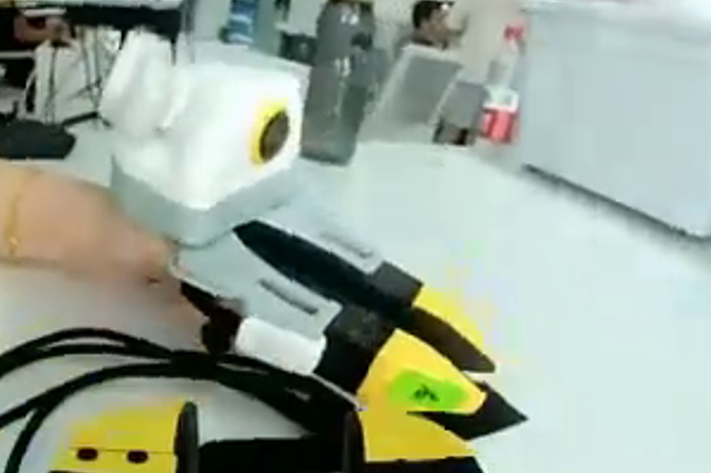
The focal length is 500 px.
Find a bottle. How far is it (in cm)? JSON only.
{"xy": [341, 82], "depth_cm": 59.1}
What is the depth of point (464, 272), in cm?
34.5
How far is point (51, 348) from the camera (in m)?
0.195
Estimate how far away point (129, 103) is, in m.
0.187
